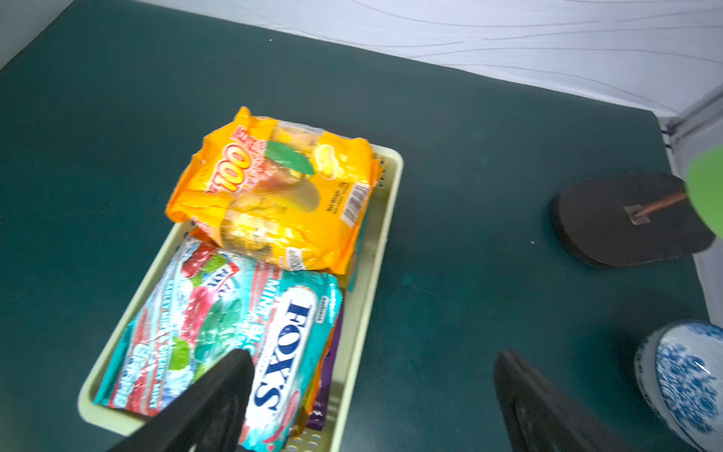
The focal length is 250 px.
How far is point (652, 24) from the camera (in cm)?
35.4
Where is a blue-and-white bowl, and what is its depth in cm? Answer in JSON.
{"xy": [666, 377], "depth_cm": 25.6}
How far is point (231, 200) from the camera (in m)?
0.231
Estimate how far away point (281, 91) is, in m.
0.455
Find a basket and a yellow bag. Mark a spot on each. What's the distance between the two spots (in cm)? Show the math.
Basket: pixel (121, 421), depth ~ 19.9 cm
Yellow bag: pixel (277, 182), depth ~ 24.6 cm
Offset across the image ~ 21.0 cm
Depth offset = 24.6 - 19.9 = 4.7 cm
Straight-line distance = sqrt(offset across the image**2 + depth offset**2) = sqrt(21.0**2 + 4.7**2) = 21.5 cm
